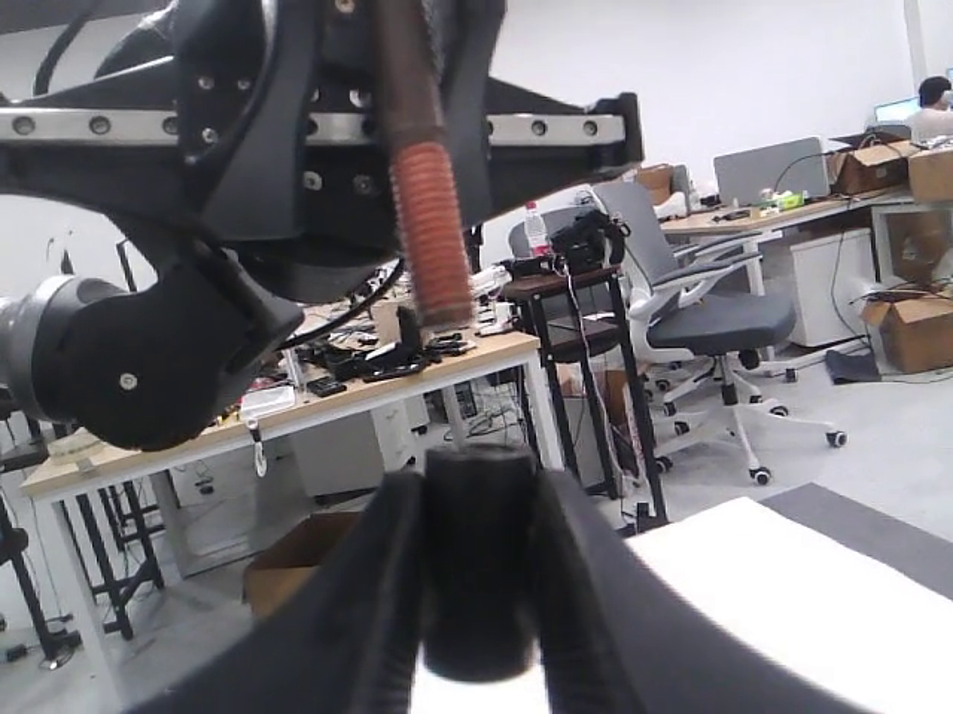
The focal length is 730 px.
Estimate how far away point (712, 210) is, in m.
3.992
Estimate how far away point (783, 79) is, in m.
4.641
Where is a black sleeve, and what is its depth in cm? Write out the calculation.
Location: (477, 573)
Endpoints: (480, 444), (480, 682)
Span in the image = 682 - 444 = 238 px
Physical span ≈ 3.3 cm
Distance = focal length × physical span / span in the image = 730 × 3.3 / 238 = 10.1 cm
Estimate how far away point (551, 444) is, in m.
1.950
